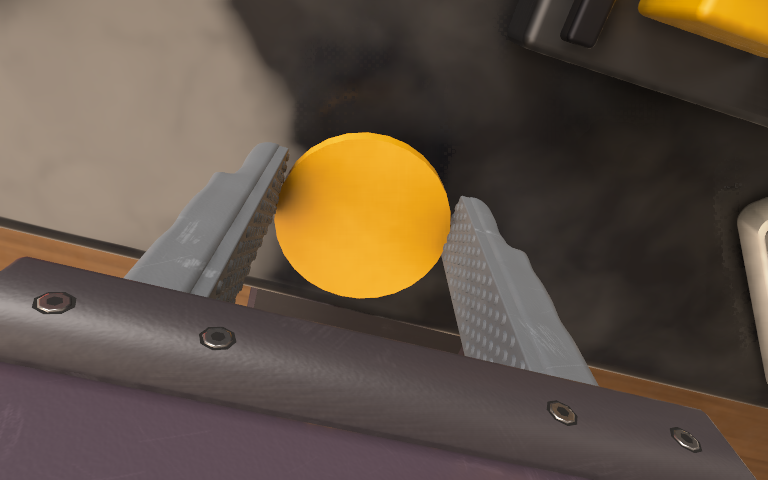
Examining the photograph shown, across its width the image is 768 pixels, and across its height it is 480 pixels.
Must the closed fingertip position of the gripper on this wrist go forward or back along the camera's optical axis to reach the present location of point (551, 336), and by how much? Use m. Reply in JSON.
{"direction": "back", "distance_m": 0.073}

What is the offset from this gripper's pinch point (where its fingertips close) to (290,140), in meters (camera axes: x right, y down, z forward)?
(-0.034, -0.028, 0.027)

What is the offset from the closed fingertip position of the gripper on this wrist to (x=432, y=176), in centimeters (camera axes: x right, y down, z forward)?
(2.3, -0.8, -1.0)

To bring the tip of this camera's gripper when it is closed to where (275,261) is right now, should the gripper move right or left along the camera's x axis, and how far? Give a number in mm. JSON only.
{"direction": "left", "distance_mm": 46}

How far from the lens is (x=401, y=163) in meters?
0.17

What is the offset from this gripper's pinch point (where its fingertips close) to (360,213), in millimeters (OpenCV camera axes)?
(-3, 5, -5)

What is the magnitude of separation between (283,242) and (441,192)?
0.06m

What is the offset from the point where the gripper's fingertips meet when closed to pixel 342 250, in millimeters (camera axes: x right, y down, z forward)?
(-10, 18, 2)

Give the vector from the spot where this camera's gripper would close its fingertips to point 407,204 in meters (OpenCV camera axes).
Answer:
(0.014, 0.002, -0.006)

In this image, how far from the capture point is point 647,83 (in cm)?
17.4

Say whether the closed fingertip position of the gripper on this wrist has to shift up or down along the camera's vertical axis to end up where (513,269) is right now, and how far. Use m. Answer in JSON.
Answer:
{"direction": "down", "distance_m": 0.022}

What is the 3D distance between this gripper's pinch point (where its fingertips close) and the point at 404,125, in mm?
44

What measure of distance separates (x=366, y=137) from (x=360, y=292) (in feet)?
0.20

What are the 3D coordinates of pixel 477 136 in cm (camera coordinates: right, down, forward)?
(3.9, -4.4, 21.2)

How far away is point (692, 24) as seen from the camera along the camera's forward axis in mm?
141

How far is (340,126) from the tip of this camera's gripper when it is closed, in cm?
4.3

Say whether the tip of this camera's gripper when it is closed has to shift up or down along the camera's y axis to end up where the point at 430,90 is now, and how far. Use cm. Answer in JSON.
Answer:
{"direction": "up", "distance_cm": 4.6}

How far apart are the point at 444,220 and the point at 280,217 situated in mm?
59

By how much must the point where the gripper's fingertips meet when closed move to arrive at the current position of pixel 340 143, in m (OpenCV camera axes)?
(-0.009, -0.018, -0.017)

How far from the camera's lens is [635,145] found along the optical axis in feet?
0.70
